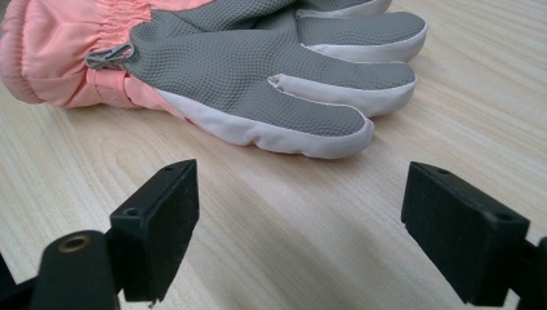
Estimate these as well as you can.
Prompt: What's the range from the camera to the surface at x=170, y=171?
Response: approximately 8.8 cm

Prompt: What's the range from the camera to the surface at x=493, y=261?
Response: approximately 6.3 cm

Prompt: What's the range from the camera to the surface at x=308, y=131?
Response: approximately 12.6 cm

